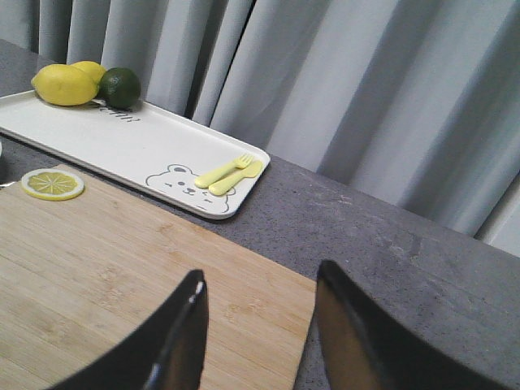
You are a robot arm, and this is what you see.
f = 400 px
Input: Give me the side offset to the wooden board at (91, 262), measured from the fingertips.
Output: To line the gripper up with the wooden board at (91, 262), it needs to move 14.8 cm to the left.
Input: I'd like the distance from the camera to the wooden board at (91, 262).
Output: From the viewpoint of this photo, the wooden board at (91, 262) is 34.8 cm away.
